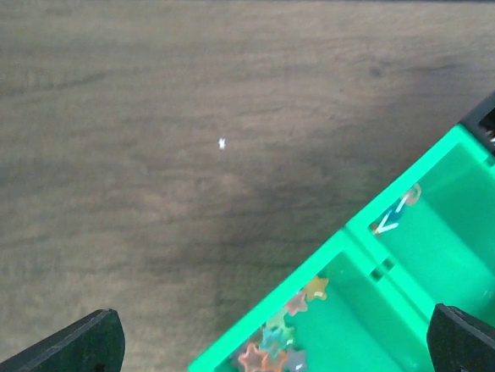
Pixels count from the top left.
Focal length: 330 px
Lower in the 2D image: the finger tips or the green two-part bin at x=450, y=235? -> the finger tips
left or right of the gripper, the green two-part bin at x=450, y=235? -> right
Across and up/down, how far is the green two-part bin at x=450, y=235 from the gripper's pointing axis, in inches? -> 6.2 inches to the right, 3.0 inches down
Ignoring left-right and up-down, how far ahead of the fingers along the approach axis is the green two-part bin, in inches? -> 7.3 inches
